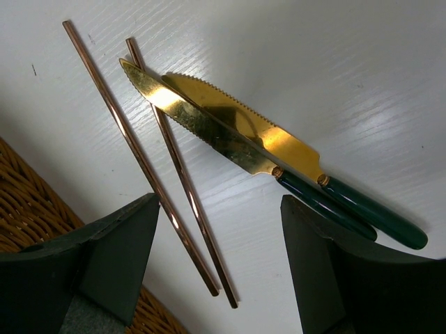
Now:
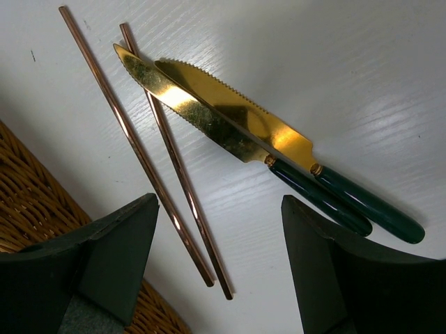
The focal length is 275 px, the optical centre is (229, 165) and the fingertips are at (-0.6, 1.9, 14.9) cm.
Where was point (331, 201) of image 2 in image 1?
[338, 210]
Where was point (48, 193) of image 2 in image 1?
[49, 207]
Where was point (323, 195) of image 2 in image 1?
[330, 205]
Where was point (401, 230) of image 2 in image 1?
[404, 237]
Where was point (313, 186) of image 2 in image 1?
[321, 197]
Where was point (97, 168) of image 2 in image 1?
[99, 181]
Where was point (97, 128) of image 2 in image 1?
[100, 141]
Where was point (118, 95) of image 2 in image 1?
[123, 109]
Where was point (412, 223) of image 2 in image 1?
[415, 229]
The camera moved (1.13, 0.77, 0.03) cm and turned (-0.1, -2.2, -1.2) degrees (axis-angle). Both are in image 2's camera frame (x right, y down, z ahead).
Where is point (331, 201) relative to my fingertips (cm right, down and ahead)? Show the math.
Same point in image 1: (338, 210)
Lens distortion: small
Without the rotation = (338, 210) rotated by (0.1, 2.2, 1.2) degrees = (349, 213)
Shift in x = 349 − 331 = 18 px
Pixels from centre = 349 − 229 = 120 px
Depth = (focal length × move right − pixels from centre × move ahead) / shift = (275 × 1.13 − 120 × 0.03) / 18 = (310.75 − 3.6) / 18 = 307.15 / 18 = 17.1 cm
Right of the camera = (x − centre x) × depth / focal length = (331 − 229) × 17.1 / 275 = 6.3 cm
Down from the camera = (y − centre y) × depth / focal length = (201 − 165) × 17.1 / 275 = 2.2 cm
Offset = (right, down, depth) − fingertips = (6.3, 2.2, 17.1) − (-0.6, 1.9, 14.9) = (6.9, 0.3, 2.2) cm
Is that point where the fingertips would close? no
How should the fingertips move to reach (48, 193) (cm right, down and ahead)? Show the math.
Same point in image 1: (49, 207)
Lens distortion: small
Without the rotation = (49, 207) rotated by (0.1, 2.2, 1.2) degrees = (63, 202)
Shift in x = 63 − 48 = 15 px
Pixels from centre = 63 − 229 = -166 px
Depth = (focal length × move right − pixels from centre × move ahead) / shift = (275 × 1.13 − (-166) × 0.03) / 15 = (310.75 − (-4.98)) / 15 = 315.73 / 15 = 21.0 cm
Right of the camera ≈ -14.0 cm
Down from the camera ≈ 2.2 cm
Offset = (right, down, depth) − fingertips = (-14.0, 2.2, 21.0) − (-0.6, 1.9, 14.9) = (-13.4, 0.3, 6.1) cm
Is that point where the fingertips would close? no
